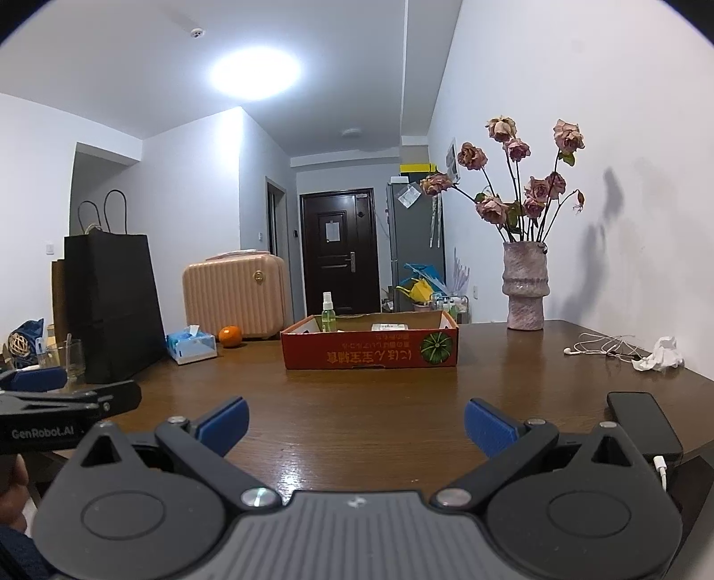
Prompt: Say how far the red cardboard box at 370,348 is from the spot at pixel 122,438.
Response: 530 mm

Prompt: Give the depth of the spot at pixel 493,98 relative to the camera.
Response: 1260 mm

